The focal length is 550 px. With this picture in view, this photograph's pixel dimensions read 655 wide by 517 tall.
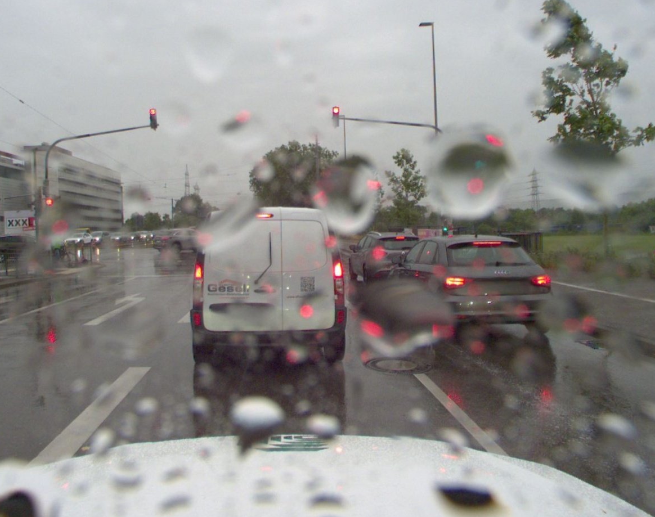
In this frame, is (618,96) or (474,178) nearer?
(618,96)

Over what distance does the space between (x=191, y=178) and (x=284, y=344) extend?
2.01m

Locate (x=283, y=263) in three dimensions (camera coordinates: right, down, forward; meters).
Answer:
(-0.49, 0.05, 5.89)

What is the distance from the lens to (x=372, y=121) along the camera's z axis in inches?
919

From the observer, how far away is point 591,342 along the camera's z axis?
7480 mm

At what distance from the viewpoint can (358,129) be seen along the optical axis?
2353 cm

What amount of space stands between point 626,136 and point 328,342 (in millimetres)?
14671

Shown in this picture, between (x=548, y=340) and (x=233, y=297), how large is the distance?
4.35 meters

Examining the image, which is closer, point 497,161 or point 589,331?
point 589,331

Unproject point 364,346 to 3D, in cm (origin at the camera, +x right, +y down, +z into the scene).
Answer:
(37, 92, 595)

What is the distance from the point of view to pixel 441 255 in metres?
7.60

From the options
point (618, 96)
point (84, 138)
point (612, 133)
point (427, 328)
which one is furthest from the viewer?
point (84, 138)

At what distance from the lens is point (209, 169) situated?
573 cm

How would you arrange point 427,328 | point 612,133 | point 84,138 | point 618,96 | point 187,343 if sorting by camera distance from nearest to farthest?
point 187,343 < point 427,328 < point 612,133 < point 618,96 < point 84,138

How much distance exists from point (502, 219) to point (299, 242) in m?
18.9

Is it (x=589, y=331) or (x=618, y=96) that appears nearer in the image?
(x=589, y=331)

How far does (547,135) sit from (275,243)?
19.5 m

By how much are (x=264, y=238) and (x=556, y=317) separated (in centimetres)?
421

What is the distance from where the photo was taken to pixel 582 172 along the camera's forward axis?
18.4 m

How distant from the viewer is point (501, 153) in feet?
75.5

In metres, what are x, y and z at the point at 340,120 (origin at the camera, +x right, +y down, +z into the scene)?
(0.47, -5.74, 22.84)

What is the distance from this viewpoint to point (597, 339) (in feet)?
25.2

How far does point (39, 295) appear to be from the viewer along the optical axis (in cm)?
1892
